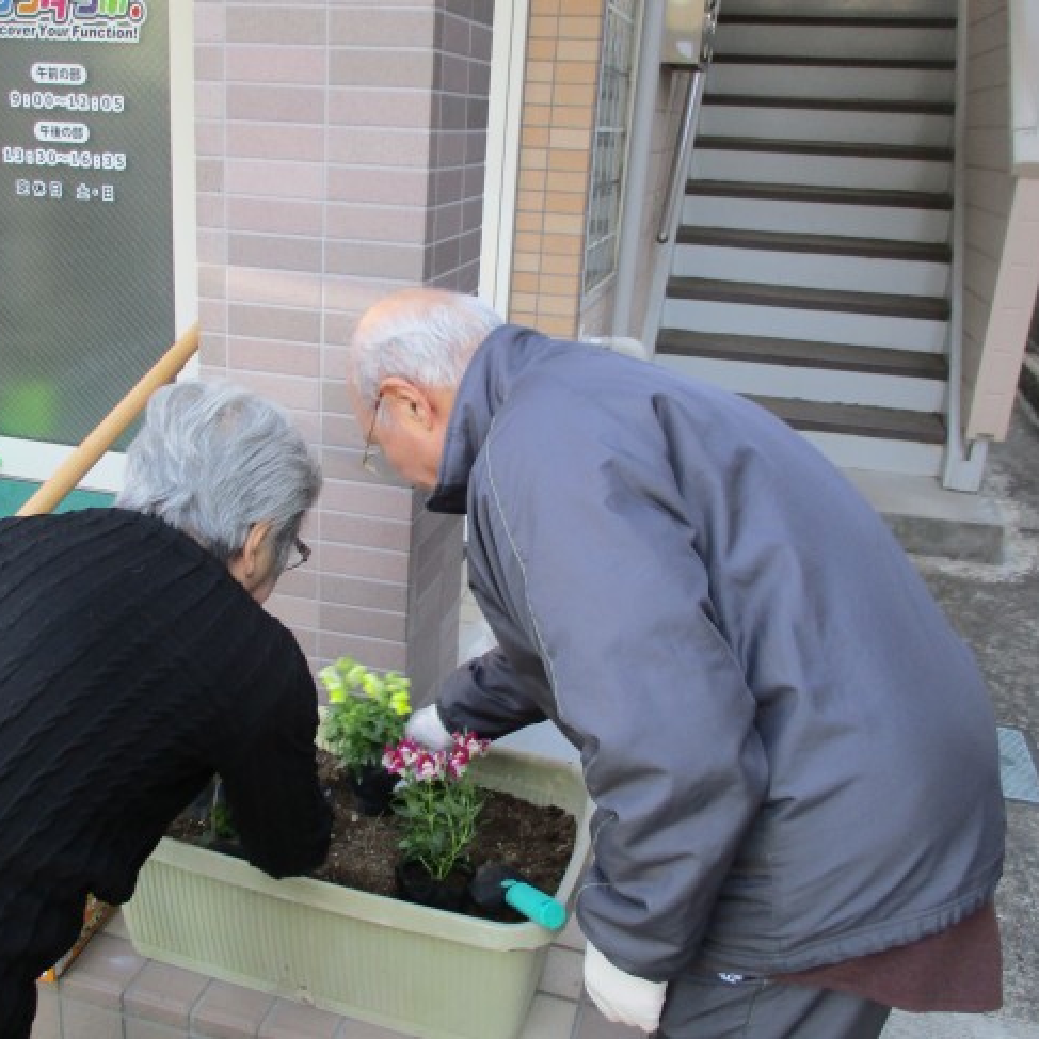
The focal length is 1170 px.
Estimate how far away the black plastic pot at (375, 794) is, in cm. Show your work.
Edges: (373, 765), (373, 817)
Physical span ≈ 9.1 cm
Span in pixels = 817 - 765 = 52 px
Distance = focal length × physical span / span in pixels = 1170 × 9.1 / 52 = 204.8 cm
